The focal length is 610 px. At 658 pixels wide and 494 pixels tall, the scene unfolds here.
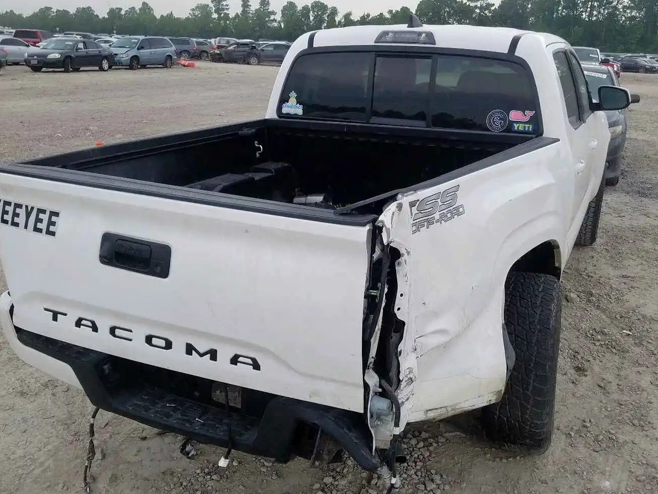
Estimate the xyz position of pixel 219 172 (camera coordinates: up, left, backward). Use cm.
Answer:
(49, 72, -402)

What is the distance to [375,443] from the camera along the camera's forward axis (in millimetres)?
2051

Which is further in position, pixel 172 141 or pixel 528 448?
pixel 172 141

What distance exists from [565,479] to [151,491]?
6.28 feet

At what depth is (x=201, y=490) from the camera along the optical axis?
278 centimetres

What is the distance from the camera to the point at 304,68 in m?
4.24

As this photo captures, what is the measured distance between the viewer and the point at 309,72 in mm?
4220

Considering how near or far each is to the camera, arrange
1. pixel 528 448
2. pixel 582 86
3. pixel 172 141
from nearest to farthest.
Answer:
pixel 528 448, pixel 172 141, pixel 582 86

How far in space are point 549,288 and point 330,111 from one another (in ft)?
6.37

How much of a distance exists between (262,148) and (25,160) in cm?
181

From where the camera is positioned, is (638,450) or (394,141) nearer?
(638,450)

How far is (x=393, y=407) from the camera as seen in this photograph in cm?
201

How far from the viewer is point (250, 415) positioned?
2.37 meters

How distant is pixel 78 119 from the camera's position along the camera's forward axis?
42.9 feet

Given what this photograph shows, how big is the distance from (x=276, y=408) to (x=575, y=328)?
292 cm

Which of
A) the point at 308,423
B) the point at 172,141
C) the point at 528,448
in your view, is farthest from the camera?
the point at 172,141

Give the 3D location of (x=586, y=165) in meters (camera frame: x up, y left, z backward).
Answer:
(0.57, -1.79, -4.20)

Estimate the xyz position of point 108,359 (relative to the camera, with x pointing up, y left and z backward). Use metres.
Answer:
(-0.45, 0.88, -2.45)

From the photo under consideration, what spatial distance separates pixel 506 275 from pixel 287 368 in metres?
1.08

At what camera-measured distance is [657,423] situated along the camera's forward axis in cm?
324

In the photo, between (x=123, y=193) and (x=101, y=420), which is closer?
(x=123, y=193)

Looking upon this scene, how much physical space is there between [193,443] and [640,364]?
9.12 feet

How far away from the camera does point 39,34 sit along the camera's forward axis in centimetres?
3858
